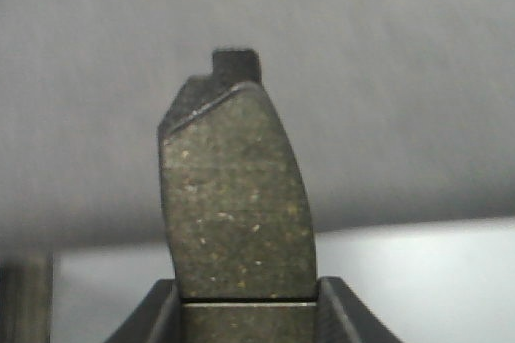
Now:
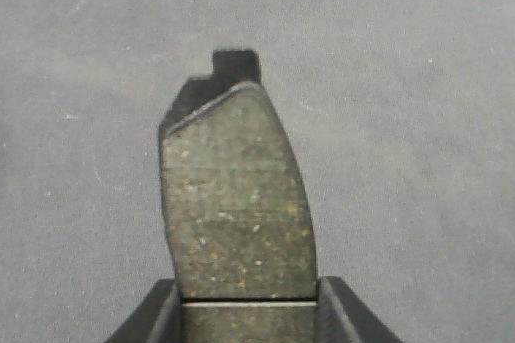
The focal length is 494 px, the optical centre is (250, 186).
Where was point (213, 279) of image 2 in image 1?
moved
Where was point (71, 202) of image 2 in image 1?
[73, 0]
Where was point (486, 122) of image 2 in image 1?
out of view
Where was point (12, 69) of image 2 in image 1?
out of view
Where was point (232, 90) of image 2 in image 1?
moved
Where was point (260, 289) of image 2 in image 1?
moved
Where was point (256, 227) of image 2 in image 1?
moved
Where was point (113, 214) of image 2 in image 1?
[108, 10]
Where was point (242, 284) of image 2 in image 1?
moved
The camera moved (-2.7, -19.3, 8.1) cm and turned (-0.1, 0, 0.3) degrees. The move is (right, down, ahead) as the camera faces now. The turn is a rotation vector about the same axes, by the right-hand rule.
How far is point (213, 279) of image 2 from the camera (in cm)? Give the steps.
Match in image 1: it moved, so can't triangulate
Depth ≈ 11.3 cm
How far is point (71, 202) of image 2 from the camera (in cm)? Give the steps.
Match in image 1: (73, 0)
Lens distortion: small
Corrected for the turn = (73, 0) rotated by (0.1, 0, -0.3) degrees = (72, 0)
Shift in y = 0 − 202 = -202 px
Pixels from centre = 0 − 186 = -186 px
Depth = (focal length × move down − pixels from centre × move ahead) ÷ shift = (494 × (-19.3) − (-186) × 8.1) ÷ (-202) = (-9534.2 − (-1506.6)) ÷ (-202) = -8027.6 ÷ (-202) = 39.7 cm
